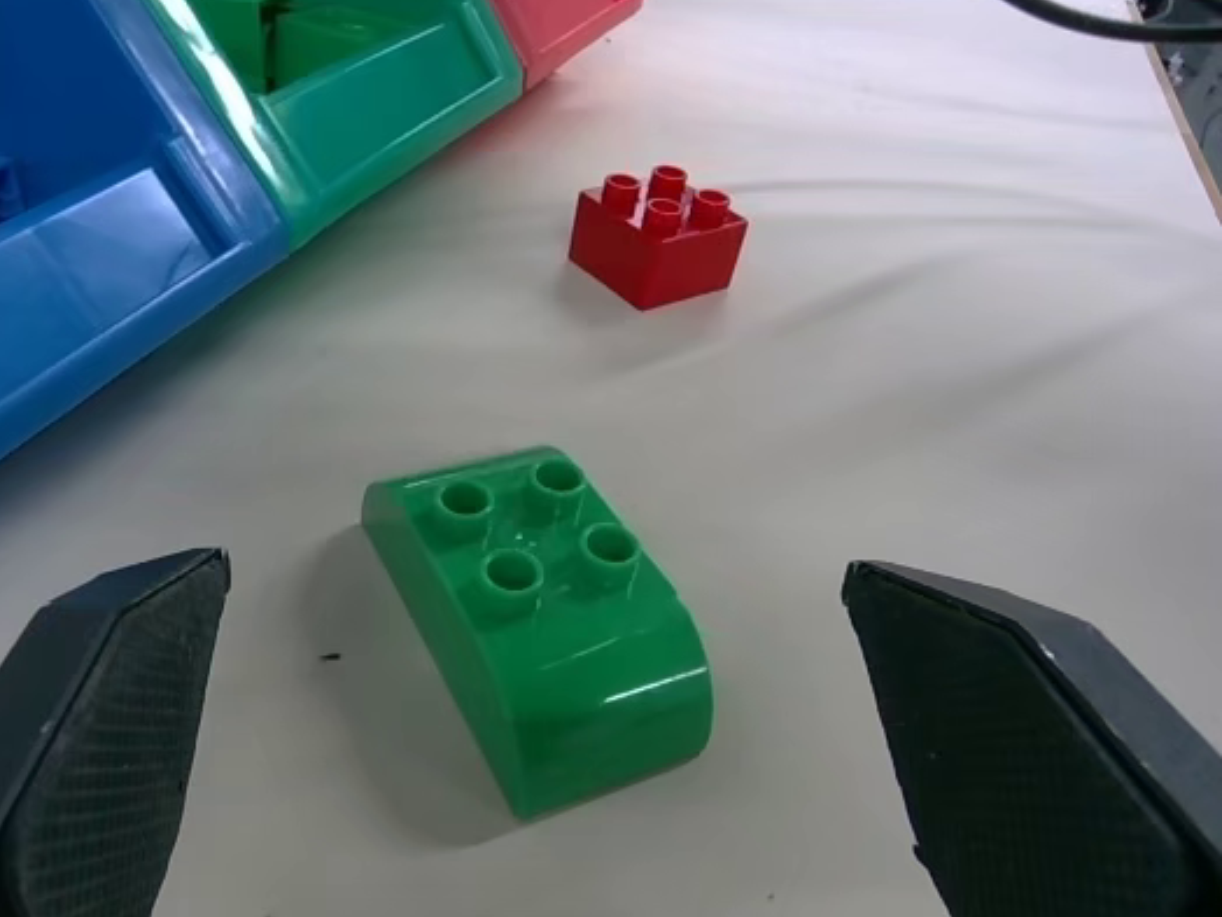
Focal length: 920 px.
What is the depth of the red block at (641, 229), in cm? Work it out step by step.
Actual size: about 4.2 cm
Opposite edges: (579, 196), (732, 277)
Apparent size = sqrt((732 - 579)^2 + (277 - 196)^2) = 173 px
Distance from the camera = focal length * actual size / apparent size = 920 * 4.2 / 173 = 22.3 cm
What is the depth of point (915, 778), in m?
0.089
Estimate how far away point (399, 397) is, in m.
0.184
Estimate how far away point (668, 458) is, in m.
0.178
